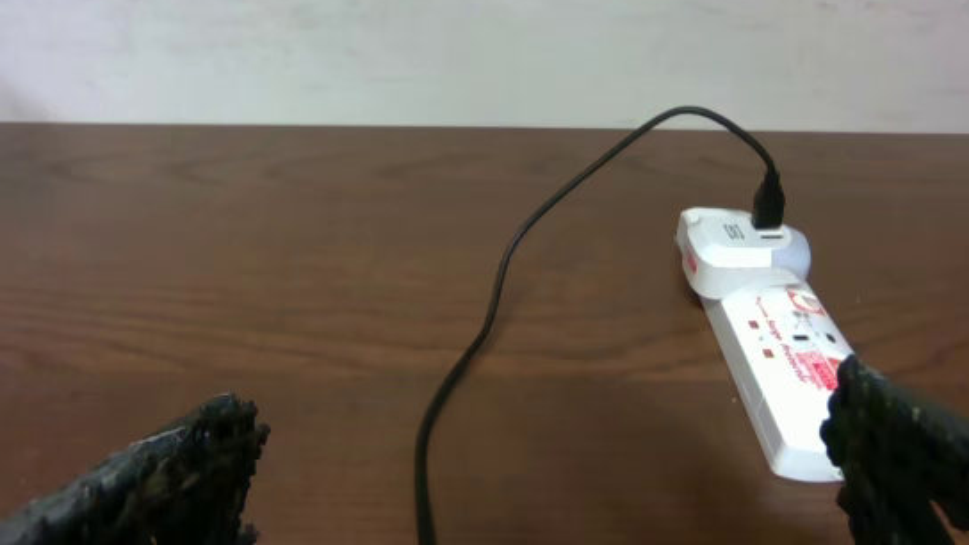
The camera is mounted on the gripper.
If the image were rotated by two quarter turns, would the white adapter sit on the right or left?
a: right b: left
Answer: b
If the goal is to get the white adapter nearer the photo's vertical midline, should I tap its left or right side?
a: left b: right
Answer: b
